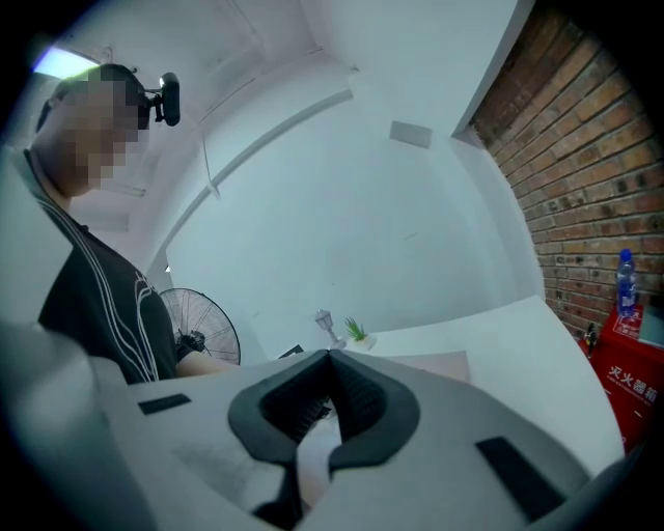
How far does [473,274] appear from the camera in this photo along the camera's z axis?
0.65m

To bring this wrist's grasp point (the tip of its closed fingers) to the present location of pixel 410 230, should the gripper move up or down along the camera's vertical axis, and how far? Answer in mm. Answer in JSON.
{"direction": "up", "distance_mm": 237}

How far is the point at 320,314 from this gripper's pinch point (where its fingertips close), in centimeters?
53.5

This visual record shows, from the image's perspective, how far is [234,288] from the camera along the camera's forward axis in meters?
0.98

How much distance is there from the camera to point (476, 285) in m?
0.65

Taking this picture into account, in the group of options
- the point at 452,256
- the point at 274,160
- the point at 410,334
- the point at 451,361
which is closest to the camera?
the point at 451,361

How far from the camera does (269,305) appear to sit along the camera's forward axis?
0.92 m

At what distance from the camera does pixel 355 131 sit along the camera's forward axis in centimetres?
75.7

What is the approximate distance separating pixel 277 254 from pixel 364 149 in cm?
78.7

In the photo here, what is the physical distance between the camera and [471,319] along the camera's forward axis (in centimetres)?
34.9

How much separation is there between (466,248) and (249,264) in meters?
1.25

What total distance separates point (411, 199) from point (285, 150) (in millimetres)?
827

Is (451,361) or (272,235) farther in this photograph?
(272,235)

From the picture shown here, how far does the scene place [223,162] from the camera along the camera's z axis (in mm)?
914

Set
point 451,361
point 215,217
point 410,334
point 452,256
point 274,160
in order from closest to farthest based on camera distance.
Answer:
point 451,361
point 410,334
point 452,256
point 274,160
point 215,217

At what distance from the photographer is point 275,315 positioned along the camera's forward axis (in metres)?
0.91

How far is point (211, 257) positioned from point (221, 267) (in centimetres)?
14.4

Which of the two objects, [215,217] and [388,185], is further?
[215,217]

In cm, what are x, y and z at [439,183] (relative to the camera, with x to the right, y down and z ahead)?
(56.2, -44.6, 67.5)

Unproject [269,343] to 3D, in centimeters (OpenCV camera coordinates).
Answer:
(-42.1, 50.7, 93.9)

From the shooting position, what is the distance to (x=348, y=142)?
77.0 centimetres

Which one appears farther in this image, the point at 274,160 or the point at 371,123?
the point at 274,160

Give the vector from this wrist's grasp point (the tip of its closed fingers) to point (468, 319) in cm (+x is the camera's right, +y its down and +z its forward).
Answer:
(40.0, 9.9, 25.1)

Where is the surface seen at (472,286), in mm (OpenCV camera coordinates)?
(730, 101, 656)

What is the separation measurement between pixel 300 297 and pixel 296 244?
30.0 centimetres

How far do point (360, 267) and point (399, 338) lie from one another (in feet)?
1.32

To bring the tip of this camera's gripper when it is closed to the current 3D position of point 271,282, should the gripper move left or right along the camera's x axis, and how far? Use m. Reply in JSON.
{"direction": "left", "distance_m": 0.364}
